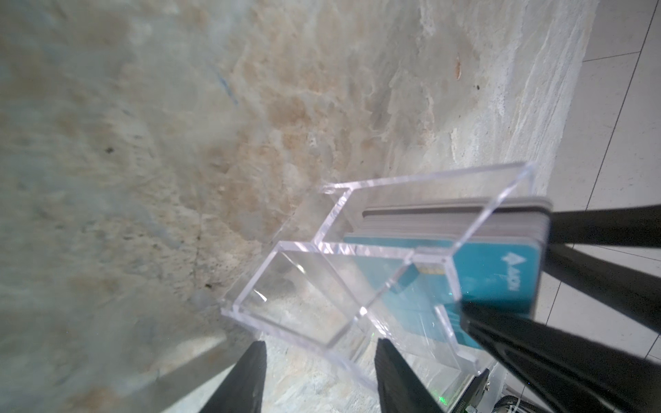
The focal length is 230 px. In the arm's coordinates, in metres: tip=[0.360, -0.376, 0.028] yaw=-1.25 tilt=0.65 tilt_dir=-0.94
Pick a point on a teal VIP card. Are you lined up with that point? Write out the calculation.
Teal VIP card: pixel (492, 281)
Spot straight below the gripper: (291, 323)
Gap right in the image ≈ 0.043 m
Gap up in the image ≈ 0.034 m
Image right, in the arm's axes = (cos(yaw), sin(yaw)) = (cos(-1.25), sin(-1.25)) = (0.315, -0.949)
Image up, in the arm's axes = (-sin(yaw), cos(yaw)) = (0.949, 0.315)
Move = gap right × image right + gap up × image up = 0.043 × (0.315, -0.949) + 0.034 × (0.949, 0.315) = (0.046, -0.030) m
New position = tip + move = (0.360, -0.376) + (0.046, -0.030) = (0.406, -0.406) m
Length of the move = √(0.046² + (-0.030)²) = 0.055 m
Lined up (within 0.02 m)? 0.055 ≥ 0.02, so no
